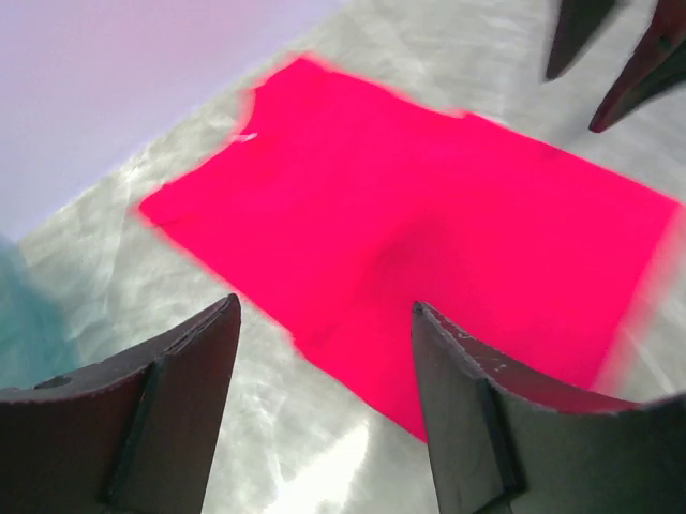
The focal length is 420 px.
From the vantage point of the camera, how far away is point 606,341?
0.31 metres

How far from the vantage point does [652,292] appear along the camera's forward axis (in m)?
0.32

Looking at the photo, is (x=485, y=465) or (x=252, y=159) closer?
(x=485, y=465)

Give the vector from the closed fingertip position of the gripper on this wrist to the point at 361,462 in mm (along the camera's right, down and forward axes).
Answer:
(21, 133, 162)

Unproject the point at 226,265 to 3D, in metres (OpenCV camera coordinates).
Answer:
(-0.108, 0.005, 0.396)

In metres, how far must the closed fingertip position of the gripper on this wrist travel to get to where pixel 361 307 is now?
0.20

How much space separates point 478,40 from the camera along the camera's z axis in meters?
0.46

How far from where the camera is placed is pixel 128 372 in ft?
0.27

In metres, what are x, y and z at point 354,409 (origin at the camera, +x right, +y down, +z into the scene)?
(0.010, 0.117, 0.327)

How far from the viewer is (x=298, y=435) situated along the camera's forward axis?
327mm

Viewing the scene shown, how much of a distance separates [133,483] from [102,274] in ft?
1.34

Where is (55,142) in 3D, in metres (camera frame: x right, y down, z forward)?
(-0.295, -0.121, 0.428)

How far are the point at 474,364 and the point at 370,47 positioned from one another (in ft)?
1.58

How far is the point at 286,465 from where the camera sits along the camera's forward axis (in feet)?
1.05

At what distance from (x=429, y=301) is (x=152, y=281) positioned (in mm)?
267

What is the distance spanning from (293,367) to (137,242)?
0.22 m

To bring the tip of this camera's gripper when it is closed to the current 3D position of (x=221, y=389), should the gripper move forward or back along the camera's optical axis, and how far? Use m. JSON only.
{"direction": "back", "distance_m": 0.020}

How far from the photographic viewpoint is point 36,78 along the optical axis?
0.38 metres

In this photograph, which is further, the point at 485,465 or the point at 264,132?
the point at 264,132

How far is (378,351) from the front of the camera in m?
0.33

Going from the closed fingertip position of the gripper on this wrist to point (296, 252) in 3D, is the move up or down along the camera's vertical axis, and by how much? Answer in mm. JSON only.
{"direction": "up", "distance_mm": 25}

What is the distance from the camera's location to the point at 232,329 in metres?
0.14

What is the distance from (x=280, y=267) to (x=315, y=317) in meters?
0.06

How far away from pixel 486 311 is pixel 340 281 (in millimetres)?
122

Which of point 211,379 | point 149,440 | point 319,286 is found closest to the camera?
point 149,440

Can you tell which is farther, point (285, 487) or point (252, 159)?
point (252, 159)

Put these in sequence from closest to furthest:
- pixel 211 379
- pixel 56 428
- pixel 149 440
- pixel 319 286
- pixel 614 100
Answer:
pixel 56 428 < pixel 149 440 < pixel 211 379 < pixel 614 100 < pixel 319 286
